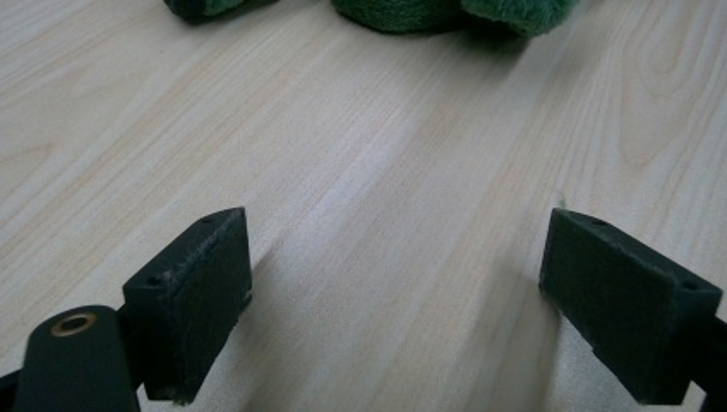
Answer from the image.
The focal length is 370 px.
| point x=366, y=150 depth (from camera) | 125 mm |
| range to point x=396, y=337 | 97 mm |
| lens-to-point x=86, y=278 distance | 104 mm |
